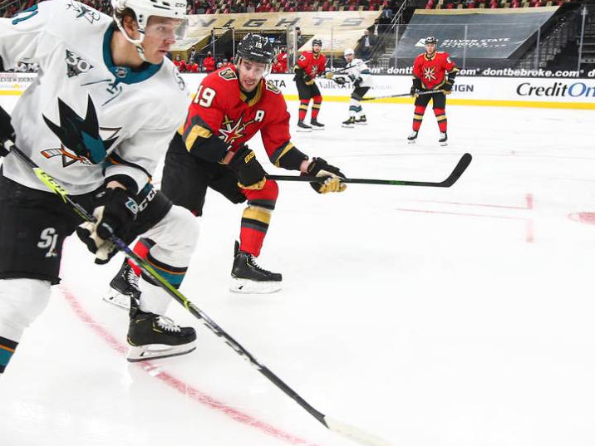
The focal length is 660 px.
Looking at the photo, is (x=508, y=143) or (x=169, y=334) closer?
(x=169, y=334)

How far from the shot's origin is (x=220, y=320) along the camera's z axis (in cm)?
286

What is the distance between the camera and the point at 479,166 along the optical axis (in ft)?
23.1

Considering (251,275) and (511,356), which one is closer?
(511,356)

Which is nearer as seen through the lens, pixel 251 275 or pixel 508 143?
pixel 251 275

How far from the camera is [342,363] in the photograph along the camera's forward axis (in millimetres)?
2495

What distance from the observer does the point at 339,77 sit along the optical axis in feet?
40.5

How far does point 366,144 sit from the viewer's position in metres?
8.72

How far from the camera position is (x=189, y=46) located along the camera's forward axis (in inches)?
773

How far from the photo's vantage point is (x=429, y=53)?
29.9 ft

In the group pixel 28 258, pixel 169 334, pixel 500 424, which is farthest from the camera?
pixel 169 334

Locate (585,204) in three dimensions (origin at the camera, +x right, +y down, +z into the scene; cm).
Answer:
(224, -14, 532)

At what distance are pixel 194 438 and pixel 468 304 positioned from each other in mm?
1666

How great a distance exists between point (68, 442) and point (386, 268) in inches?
84.7

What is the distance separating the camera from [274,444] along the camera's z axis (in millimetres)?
1924

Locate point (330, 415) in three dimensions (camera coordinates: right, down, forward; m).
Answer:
(0.10, 0.62, 2.12)

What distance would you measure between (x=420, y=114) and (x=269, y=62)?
602 cm

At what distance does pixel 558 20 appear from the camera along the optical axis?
1484 cm

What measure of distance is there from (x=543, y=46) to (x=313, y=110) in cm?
653

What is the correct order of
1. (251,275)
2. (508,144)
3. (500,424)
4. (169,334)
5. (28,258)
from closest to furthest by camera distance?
(28,258) → (500,424) → (169,334) → (251,275) → (508,144)

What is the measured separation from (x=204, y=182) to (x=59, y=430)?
5.14 ft

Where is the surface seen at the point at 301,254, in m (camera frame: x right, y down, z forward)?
(0.02, 0.19, 3.94)

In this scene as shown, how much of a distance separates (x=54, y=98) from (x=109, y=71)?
18cm
